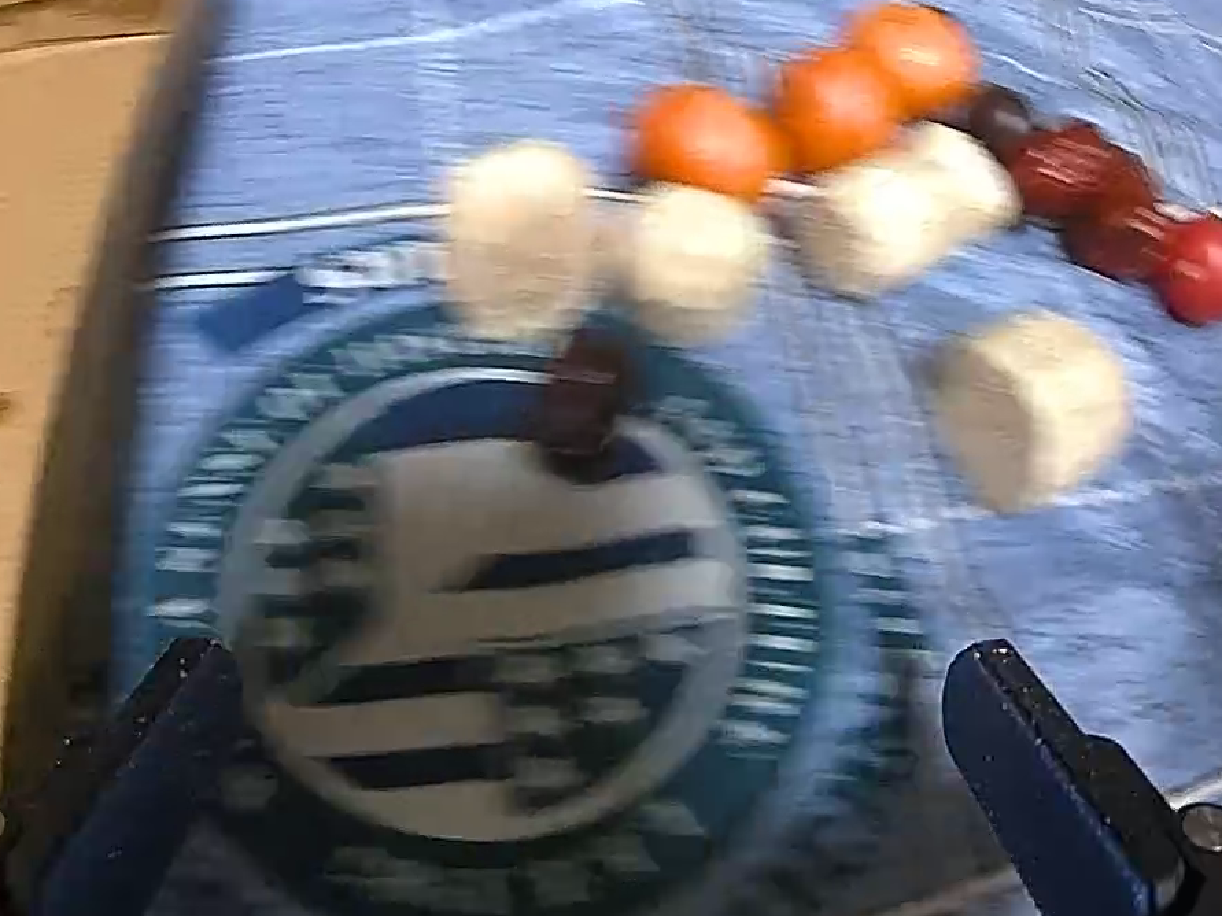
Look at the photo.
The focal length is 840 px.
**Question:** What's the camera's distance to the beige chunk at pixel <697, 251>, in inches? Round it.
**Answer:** 6 in

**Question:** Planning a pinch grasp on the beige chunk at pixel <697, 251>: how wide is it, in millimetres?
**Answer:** 26 mm

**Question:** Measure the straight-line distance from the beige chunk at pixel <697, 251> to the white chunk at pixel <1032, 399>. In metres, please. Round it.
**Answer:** 0.07 m

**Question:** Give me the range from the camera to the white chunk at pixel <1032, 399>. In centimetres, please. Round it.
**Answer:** 13 cm

